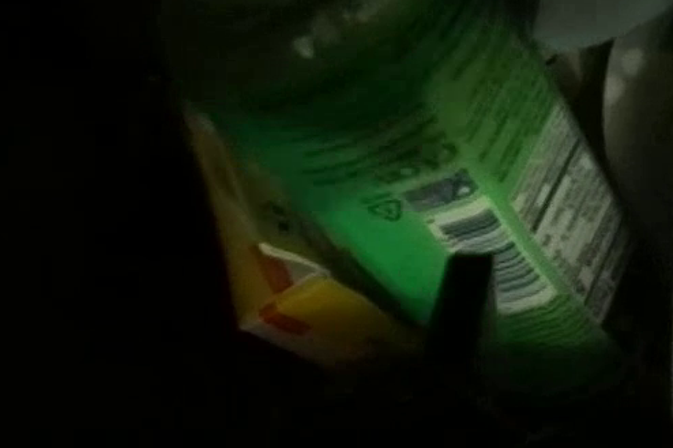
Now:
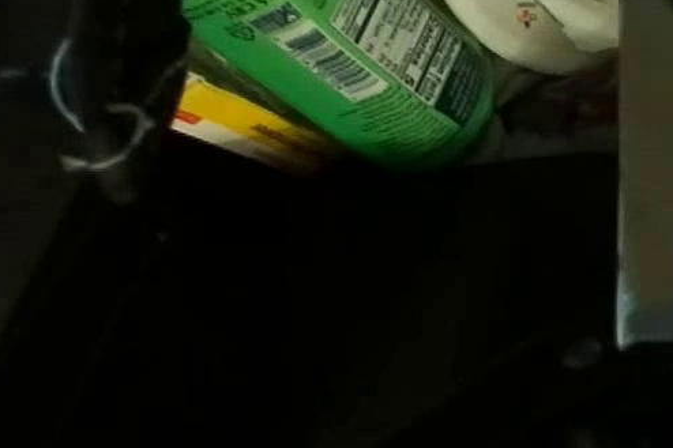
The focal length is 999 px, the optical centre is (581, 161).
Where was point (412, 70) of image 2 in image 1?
[584, 273]
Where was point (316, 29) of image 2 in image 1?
[490, 210]
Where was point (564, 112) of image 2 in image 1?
out of view
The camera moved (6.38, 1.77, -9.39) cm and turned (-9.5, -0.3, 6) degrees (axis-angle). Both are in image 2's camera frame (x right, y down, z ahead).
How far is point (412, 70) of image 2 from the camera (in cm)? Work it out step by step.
Match in image 1: (584, 273)
Lens distortion: small
Corrected for the turn = (584, 273) rotated by (9.5, 0.3, -6) degrees = (592, 106)
Shift in x = 592 - 412 = 180 px
Pixels from centre = 592 - 581 = 11 px
Depth = (focal length * move right - pixels from centre * move ahead) / shift = (999 * 6.38 - 11 * (-9.39)) / 180 = (6373.62 - (-103.29)) / 180 = 6476.91 / 180 = 36.0 cm
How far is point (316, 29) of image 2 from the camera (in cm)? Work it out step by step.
Match in image 1: (490, 210)
Lens distortion: small
Corrected for the turn = (490, 210) rotated by (9.5, 0.3, -6) degrees = (492, 53)
Shift in x = 492 - 316 = 176 px
Pixels from centre = 492 - 581 = -89 px
Depth = (focal length * move right - pixels from centre * move ahead) / shift = (999 * 6.38 - (-89) * (-9.39)) / 176 = (6373.62 - 835.71) / 176 = 5537.91 / 176 = 31.5 cm
